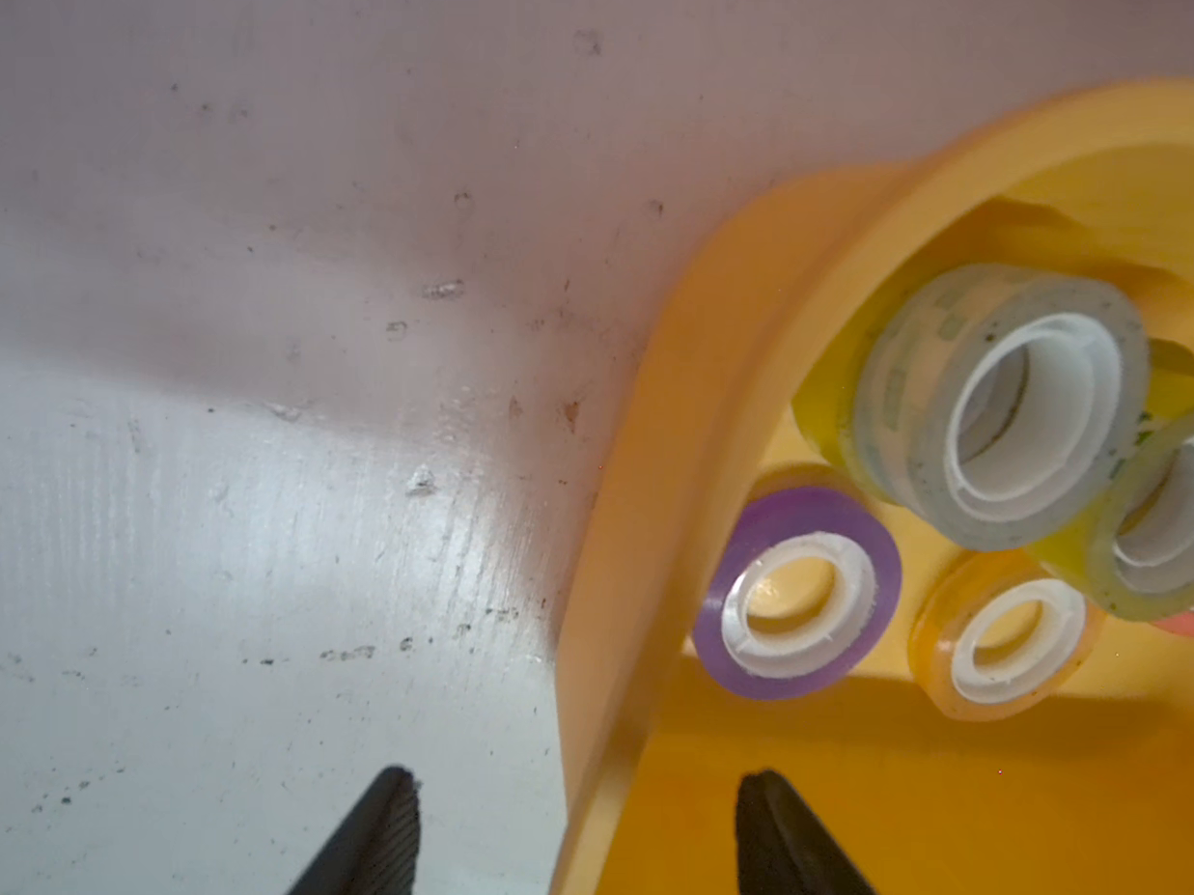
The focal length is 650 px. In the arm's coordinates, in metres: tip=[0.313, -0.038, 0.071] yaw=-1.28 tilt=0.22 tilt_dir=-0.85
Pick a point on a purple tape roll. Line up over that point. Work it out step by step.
Purple tape roll: pixel (806, 520)
Going straight down, the gripper lands at: (571, 811)
Gap right in the picture ≈ 0.065 m
Gap up in the picture ≈ 0.012 m
Picture right, in the arm's axes = (cos(yaw), sin(yaw)) = (cos(-1.28), sin(-1.28)) = (0.287, -0.958)
Picture up, in the arm's axes = (-sin(yaw), cos(yaw)) = (0.958, 0.287)
Move = gap right × picture right + gap up × picture up = 0.065 × (0.287, -0.958) + 0.012 × (0.958, 0.287) = (0.030, -0.059) m
New position = tip + move = (0.313, -0.038) + (0.030, -0.059) = (0.343, -0.097) m
Length of the move = √(0.030² + (-0.059)²) = 0.066 m
Lined up to begin with (within 0.02 m)? 0.066 ≥ 0.02, so no
